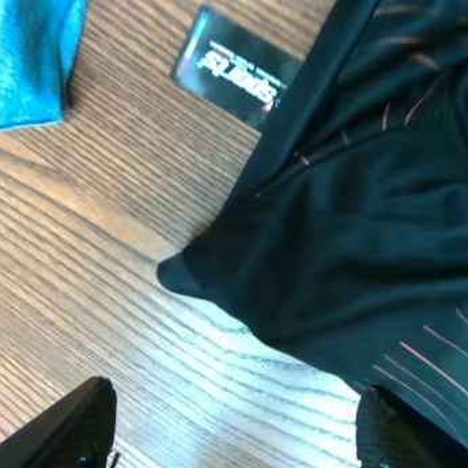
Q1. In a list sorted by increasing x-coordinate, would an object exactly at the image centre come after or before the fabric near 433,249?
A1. before

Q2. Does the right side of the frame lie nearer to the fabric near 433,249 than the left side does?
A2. yes

